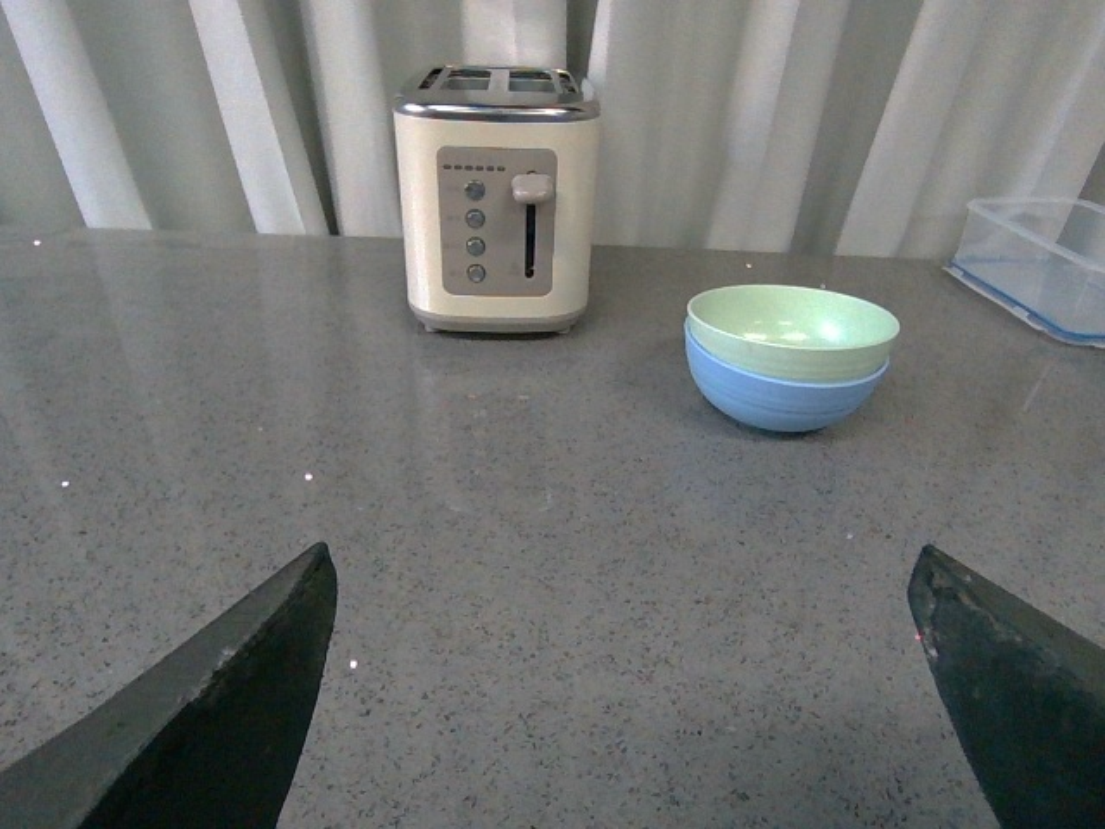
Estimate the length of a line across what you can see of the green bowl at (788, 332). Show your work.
True span ≈ 12.2 cm
Edge pixels: (687, 320), (891, 345)
Span in the image = sqrt((891 - 687)^2 + (345 - 320)^2) = 206 px
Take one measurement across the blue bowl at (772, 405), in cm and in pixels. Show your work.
True span ≈ 10.9 cm
Edge pixels: (690, 371), (862, 402)
Span in the image = sqrt((862 - 690)^2 + (402 - 371)^2) = 175 px
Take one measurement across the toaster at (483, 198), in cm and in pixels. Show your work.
True span ≈ 14.3 cm
Edge pixels: (401, 198), (593, 198)
Span in the image = 593 - 401 = 192 px
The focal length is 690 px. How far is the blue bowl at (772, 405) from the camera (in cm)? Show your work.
Depth = focal length * true span / span in the image = 690 * 10.9 / 175 = 43.0 cm
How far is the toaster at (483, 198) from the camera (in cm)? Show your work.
Depth = focal length * true span / span in the image = 690 * 14.3 / 192 = 51.4 cm
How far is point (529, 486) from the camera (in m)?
0.41
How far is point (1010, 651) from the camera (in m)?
0.08
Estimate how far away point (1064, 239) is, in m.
0.77
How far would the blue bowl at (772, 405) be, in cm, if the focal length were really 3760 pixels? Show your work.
Depth = focal length * true span / span in the image = 3760 * 10.9 / 175 = 234.2 cm
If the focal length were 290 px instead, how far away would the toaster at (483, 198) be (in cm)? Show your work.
Depth = focal length * true span / span in the image = 290 * 14.3 / 192 = 21.6 cm
